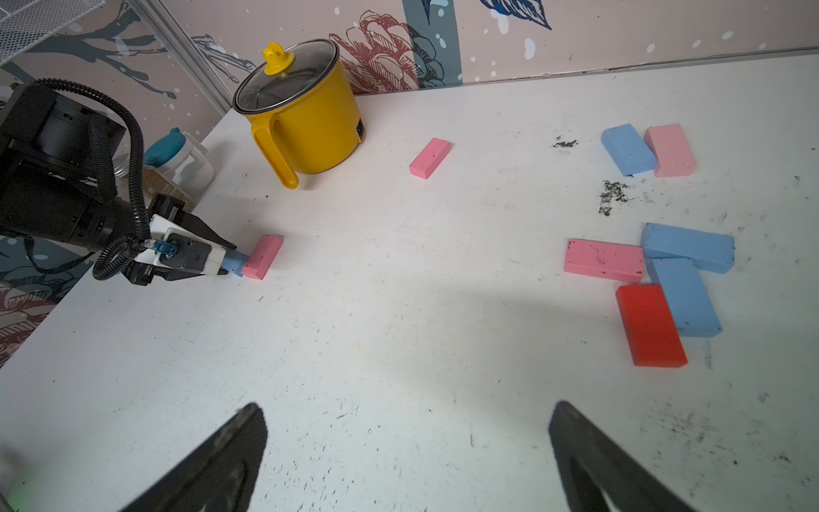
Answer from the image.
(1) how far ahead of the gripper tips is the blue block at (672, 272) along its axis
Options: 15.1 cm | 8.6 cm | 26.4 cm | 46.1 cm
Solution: 15.1 cm
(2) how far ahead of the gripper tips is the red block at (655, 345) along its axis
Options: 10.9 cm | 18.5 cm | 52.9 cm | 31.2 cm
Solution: 10.9 cm
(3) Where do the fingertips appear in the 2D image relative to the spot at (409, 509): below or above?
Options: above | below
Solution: above
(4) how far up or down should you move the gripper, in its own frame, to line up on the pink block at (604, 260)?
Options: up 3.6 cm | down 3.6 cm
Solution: down 3.6 cm
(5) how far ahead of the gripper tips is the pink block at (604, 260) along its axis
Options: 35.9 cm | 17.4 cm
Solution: 17.4 cm
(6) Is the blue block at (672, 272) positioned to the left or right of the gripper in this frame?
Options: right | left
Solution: right
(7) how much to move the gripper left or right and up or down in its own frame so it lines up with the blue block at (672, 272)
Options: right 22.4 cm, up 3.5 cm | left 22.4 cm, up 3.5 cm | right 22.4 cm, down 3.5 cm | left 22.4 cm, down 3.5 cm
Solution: right 22.4 cm, down 3.5 cm
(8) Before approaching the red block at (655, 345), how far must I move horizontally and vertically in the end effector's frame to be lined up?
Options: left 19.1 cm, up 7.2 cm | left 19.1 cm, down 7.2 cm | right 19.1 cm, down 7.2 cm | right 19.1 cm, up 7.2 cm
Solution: right 19.1 cm, down 7.2 cm
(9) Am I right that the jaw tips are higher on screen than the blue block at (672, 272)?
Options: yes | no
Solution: no
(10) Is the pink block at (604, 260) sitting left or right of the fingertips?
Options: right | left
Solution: right
